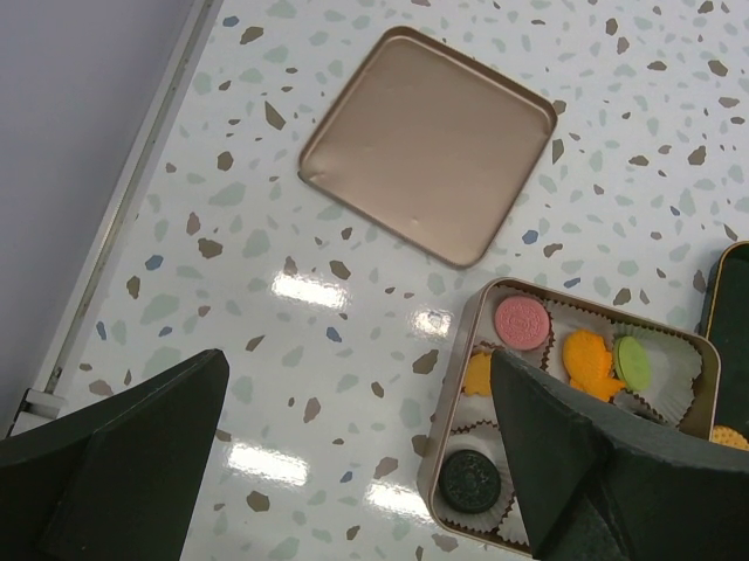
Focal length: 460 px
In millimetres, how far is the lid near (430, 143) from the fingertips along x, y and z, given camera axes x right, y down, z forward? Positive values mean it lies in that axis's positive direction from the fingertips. (52, -154, 270)
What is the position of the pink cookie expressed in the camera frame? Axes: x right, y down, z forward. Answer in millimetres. (111, 27, 363)
